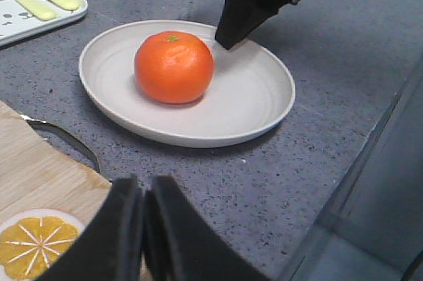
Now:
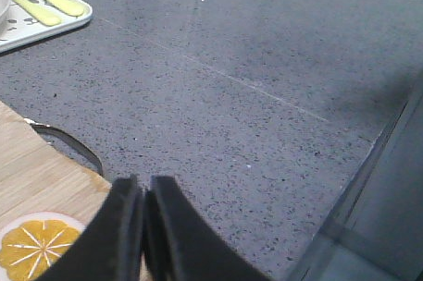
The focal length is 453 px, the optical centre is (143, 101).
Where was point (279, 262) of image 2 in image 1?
[274, 256]
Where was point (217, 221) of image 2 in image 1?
[213, 216]
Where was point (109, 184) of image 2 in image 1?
[106, 180]
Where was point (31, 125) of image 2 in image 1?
[28, 121]
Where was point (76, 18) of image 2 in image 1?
[71, 12]
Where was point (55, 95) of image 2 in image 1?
[51, 91]
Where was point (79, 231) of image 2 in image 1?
[76, 228]
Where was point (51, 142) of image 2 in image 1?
[47, 138]
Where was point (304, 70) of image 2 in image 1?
[299, 64]
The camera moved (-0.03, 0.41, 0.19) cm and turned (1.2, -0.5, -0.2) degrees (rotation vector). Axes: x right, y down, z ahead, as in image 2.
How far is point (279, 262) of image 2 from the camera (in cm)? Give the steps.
Same point in image 1: (274, 256)
Lens distortion: small
Corrected for the turn = (274, 256) rotated by (-1.2, 0.5, 0.2) degrees = (279, 268)
Parallax in y = 268 - 262 = 6 px, too small to triangulate
Depth by eye ≈ 28.4 cm
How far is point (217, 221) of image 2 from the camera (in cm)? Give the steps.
Same point in image 1: (213, 216)
Lens distortion: small
Corrected for the turn = (213, 216) rotated by (-1.2, 0.5, 0.2) degrees = (217, 227)
Parallax in y = 227 - 221 = 6 px, too small to triangulate
Depth by eye ≈ 30.7 cm
